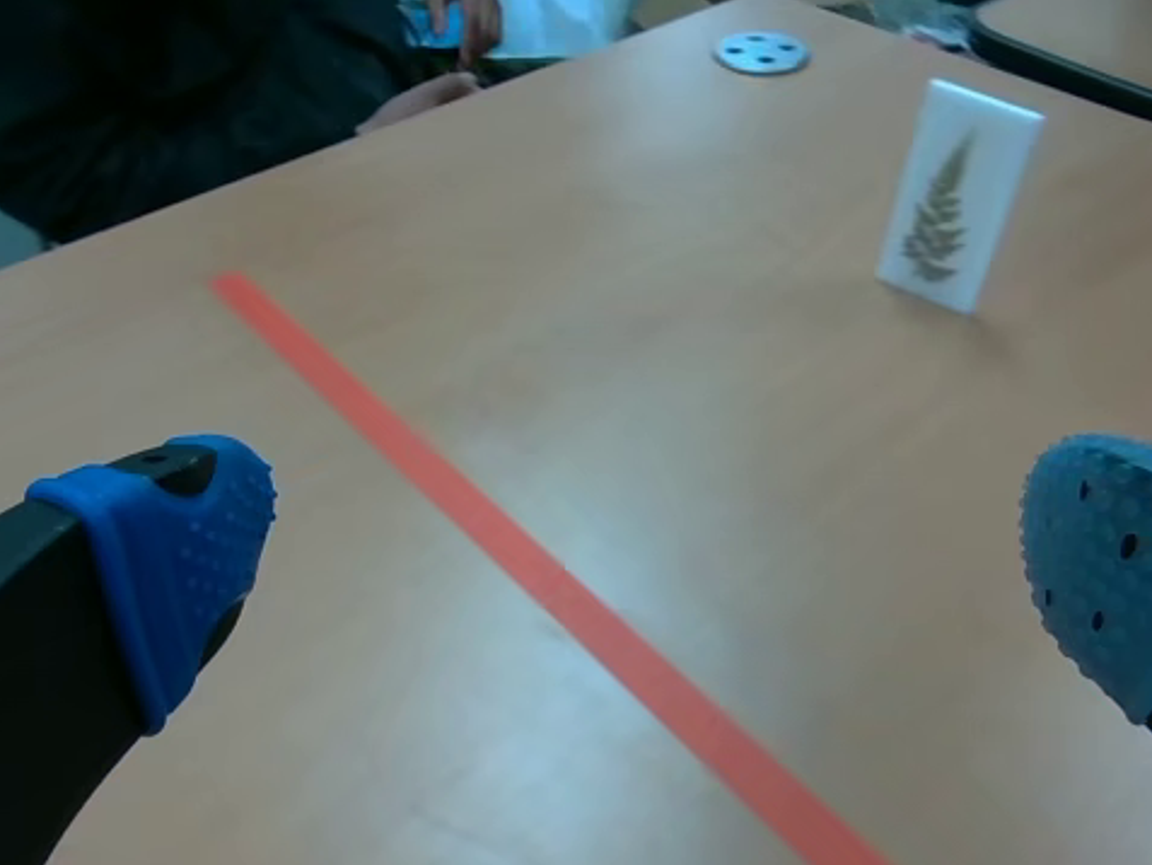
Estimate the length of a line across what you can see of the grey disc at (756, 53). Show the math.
Actual span ≈ 7.2 cm
Edges: (716, 53), (807, 53)
Span in pixels = 807 − 716 = 91 px
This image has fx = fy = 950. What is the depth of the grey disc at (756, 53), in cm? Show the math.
Distance from the camera = focal length × actual span ÷ span in pixels = 950 × 7.2 ÷ 91 = 75.2 cm
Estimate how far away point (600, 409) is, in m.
0.462
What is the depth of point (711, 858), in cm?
30.8
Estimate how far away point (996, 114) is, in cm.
45.0
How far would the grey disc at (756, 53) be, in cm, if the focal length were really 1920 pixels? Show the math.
Distance from the camera = focal length × actual span ÷ span in pixels = 1920 × 7.2 ÷ 91 = 151.9 cm
